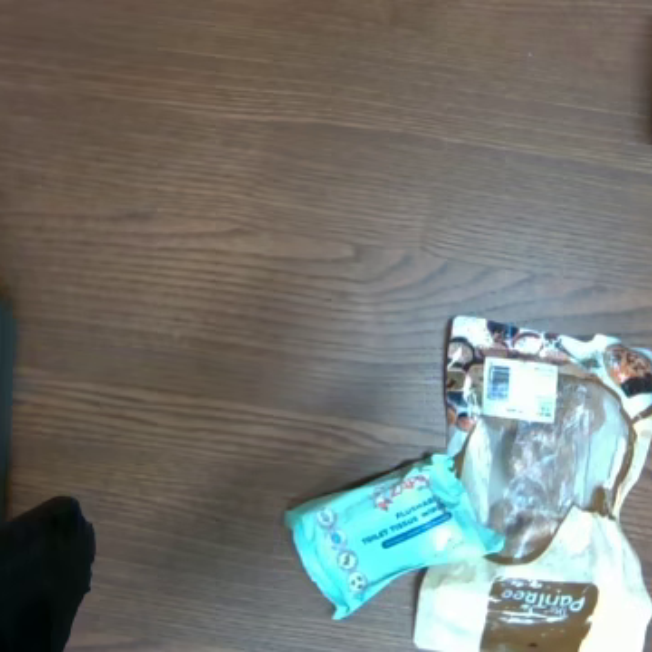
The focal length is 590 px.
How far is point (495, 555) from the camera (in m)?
0.383
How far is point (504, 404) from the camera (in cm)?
39.9
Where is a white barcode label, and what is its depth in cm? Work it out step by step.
Pixel: (520, 392)
Opposite edges: (485, 386), (554, 394)
Span in pixels = √((554 − 485)² + (394 − 386)²) = 69 px
Actual span ≈ 4.6 cm
Distance from the camera = focal length × actual span ÷ span in pixels = 590 × 4.6 ÷ 69 = 39.3 cm
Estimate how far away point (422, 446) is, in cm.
41.3
